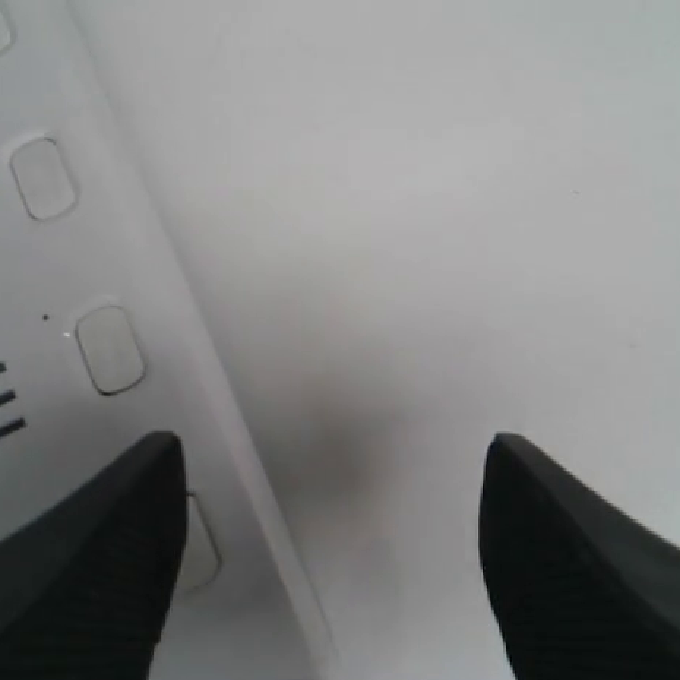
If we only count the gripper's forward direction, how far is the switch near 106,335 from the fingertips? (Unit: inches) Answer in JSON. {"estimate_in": 1.7}
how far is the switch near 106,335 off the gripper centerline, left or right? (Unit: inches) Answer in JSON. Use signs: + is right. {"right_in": -1.9}
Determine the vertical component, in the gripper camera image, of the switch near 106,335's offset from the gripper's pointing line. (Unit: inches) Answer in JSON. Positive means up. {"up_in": 0.7}
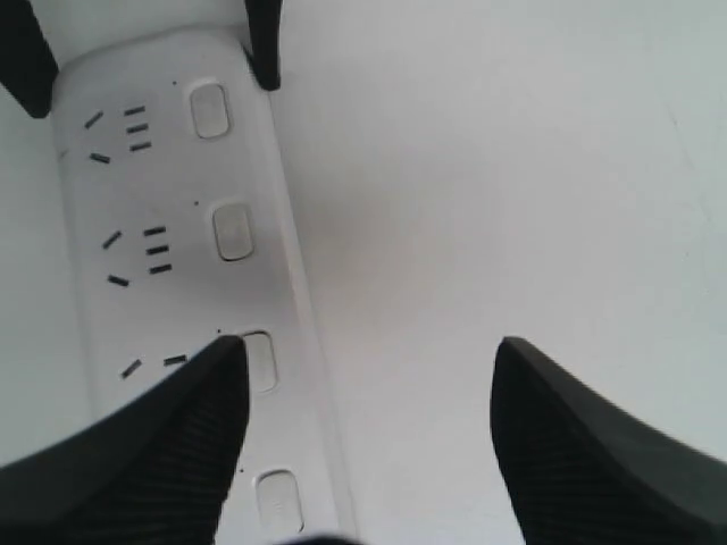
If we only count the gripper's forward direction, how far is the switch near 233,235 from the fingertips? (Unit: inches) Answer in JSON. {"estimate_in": 2.8}
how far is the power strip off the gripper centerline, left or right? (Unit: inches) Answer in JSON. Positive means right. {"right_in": -2.3}
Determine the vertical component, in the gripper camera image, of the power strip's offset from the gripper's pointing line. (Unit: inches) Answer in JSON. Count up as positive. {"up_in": 0.4}
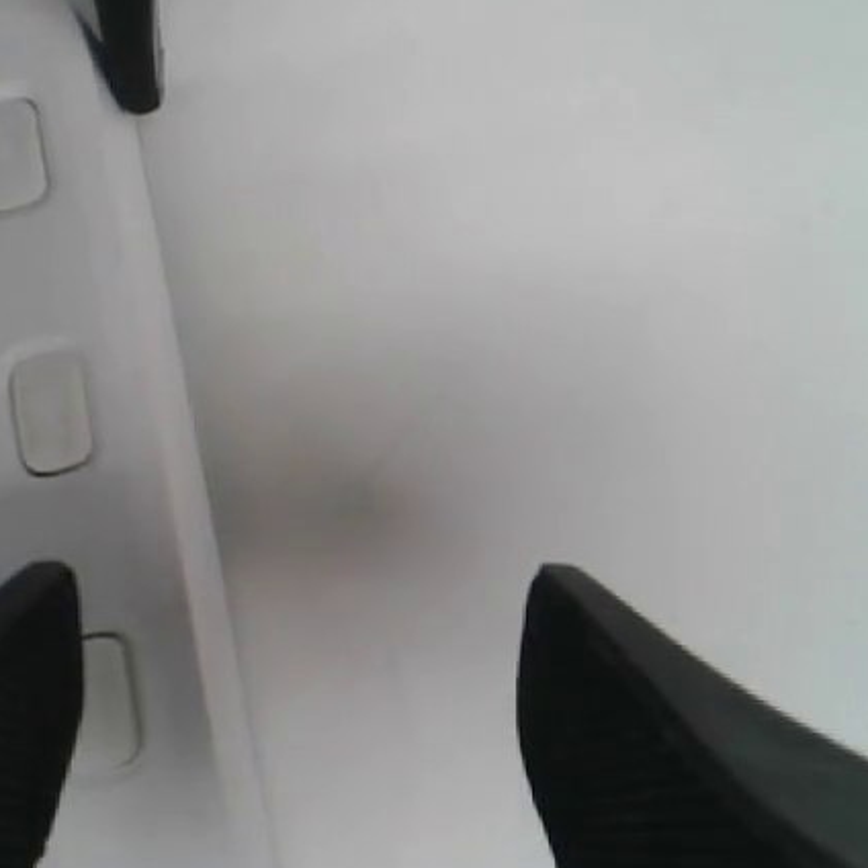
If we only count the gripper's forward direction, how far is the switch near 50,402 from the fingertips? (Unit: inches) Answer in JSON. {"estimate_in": 1.7}
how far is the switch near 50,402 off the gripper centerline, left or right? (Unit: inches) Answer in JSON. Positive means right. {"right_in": -1.4}
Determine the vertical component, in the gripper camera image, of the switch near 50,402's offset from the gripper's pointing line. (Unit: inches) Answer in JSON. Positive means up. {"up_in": 0.8}
